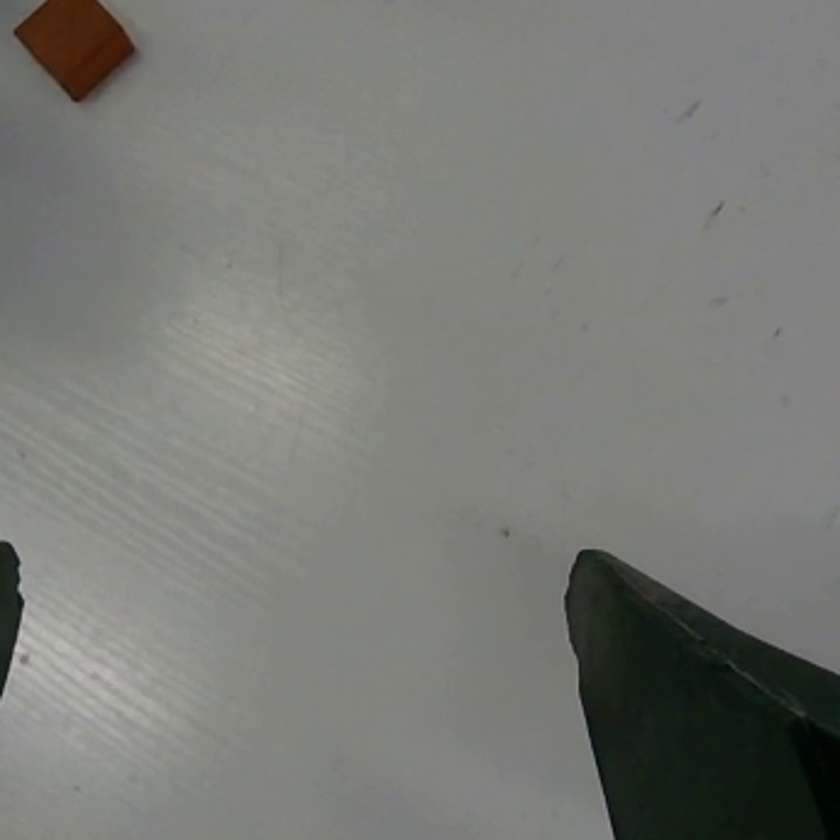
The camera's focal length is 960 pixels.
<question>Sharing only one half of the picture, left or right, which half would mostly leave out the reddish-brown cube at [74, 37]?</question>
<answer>right</answer>
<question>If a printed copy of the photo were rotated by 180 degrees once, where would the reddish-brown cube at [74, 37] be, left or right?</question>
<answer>right</answer>
